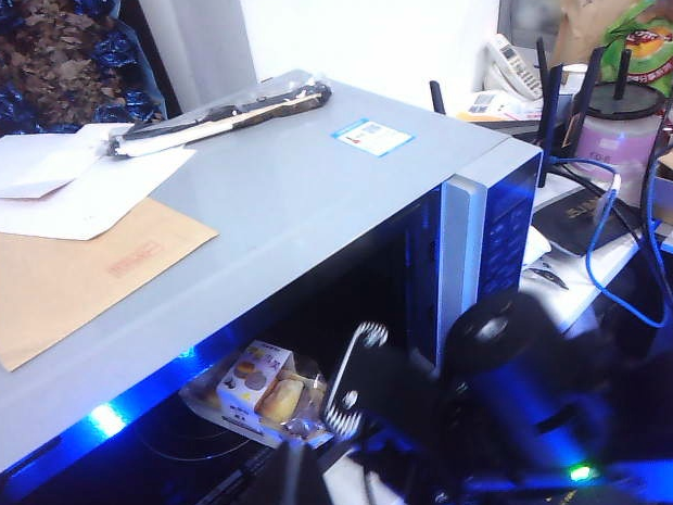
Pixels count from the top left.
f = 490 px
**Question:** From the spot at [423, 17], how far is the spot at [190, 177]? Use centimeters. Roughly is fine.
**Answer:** 65

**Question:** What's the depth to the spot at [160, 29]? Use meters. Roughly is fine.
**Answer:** 0.74

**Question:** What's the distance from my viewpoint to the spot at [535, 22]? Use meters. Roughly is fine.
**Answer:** 1.14

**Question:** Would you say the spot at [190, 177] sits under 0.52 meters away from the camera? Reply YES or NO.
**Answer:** YES

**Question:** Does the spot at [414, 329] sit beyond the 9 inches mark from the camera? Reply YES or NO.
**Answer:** YES

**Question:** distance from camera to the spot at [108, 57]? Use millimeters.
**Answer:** 597

